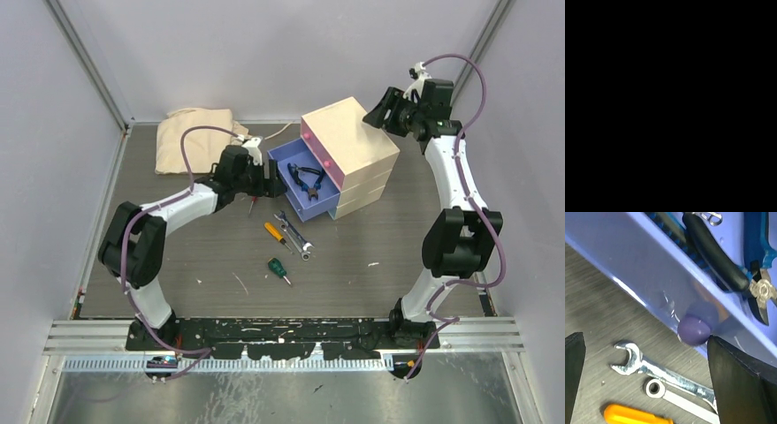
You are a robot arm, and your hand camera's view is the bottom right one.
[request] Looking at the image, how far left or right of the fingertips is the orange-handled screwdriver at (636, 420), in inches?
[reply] 0.4 inches left
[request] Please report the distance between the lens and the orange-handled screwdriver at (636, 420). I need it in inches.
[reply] approximately 9.3 inches
